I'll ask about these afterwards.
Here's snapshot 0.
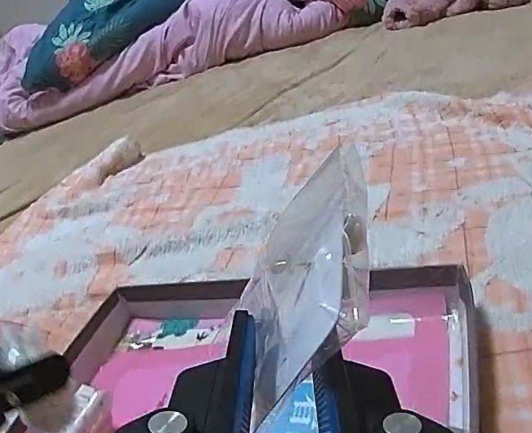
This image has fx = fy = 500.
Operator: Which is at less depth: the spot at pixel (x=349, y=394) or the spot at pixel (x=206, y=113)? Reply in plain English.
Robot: Between the spot at pixel (x=349, y=394) and the spot at pixel (x=206, y=113), the lens is nearest to the spot at pixel (x=349, y=394).
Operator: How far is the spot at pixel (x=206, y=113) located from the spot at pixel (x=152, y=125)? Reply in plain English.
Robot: Straight-line distance, the spot at pixel (x=206, y=113) to the spot at pixel (x=152, y=125): 146 millimetres.
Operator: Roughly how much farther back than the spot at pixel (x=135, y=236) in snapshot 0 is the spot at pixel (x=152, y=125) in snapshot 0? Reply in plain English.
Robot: From the camera, the spot at pixel (x=152, y=125) in snapshot 0 is more distant than the spot at pixel (x=135, y=236) in snapshot 0 by 505 millimetres.
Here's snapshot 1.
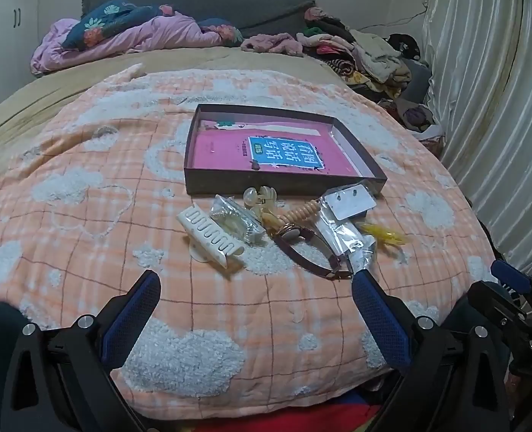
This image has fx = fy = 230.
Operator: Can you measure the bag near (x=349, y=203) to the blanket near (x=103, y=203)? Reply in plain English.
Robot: From the bag near (x=349, y=203) to the blanket near (x=103, y=203) it is 319 millimetres.
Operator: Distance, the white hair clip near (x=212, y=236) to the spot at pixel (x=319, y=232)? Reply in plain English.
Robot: A straight line from the white hair clip near (x=212, y=236) to the spot at pixel (x=319, y=232) would be 141 millimetres long.
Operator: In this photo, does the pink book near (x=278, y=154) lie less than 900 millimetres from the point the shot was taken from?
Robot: yes
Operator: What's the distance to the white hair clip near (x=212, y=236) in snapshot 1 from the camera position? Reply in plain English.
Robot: Seen from the camera, the white hair clip near (x=212, y=236) in snapshot 1 lies at a depth of 226 millimetres.
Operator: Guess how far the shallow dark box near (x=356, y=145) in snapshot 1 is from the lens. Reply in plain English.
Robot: The camera sees the shallow dark box near (x=356, y=145) in snapshot 1 at a depth of 419 millimetres.
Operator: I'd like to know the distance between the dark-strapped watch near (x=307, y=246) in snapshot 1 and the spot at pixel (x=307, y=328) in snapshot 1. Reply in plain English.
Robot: In the real scene, the dark-strapped watch near (x=307, y=246) in snapshot 1 and the spot at pixel (x=307, y=328) in snapshot 1 are separated by 99 millimetres, point to point.
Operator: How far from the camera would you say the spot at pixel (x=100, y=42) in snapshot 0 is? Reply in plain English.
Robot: The range from the camera to the spot at pixel (x=100, y=42) in snapshot 0 is 1474 millimetres.
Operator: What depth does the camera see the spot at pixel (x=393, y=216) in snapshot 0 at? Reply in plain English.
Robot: The distance between the lens and the spot at pixel (x=393, y=216) in snapshot 0 is 486 millimetres.
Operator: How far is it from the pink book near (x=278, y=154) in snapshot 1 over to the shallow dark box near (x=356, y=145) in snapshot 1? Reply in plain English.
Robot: Measured point to point, the pink book near (x=278, y=154) in snapshot 1 and the shallow dark box near (x=356, y=145) in snapshot 1 are 163 millimetres apart.
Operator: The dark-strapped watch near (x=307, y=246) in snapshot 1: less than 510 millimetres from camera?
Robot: yes
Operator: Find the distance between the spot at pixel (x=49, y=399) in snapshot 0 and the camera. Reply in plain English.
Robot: The camera depth at the spot at pixel (x=49, y=399) in snapshot 0 is 210 millimetres.
